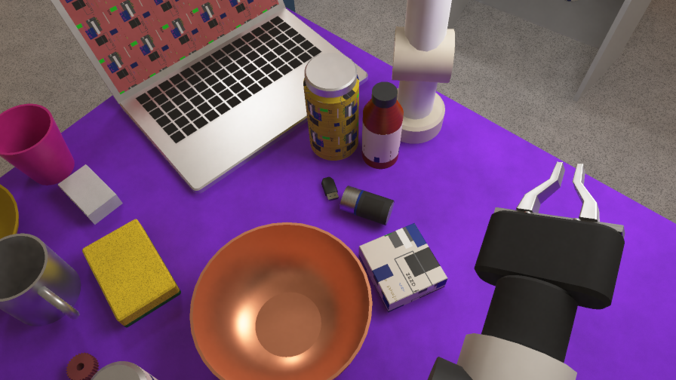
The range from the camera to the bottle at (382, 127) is 63.3 cm.
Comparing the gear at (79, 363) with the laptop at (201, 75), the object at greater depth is the laptop.
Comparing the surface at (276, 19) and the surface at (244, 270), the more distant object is the surface at (276, 19).
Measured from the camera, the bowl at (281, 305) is 60.6 cm away.
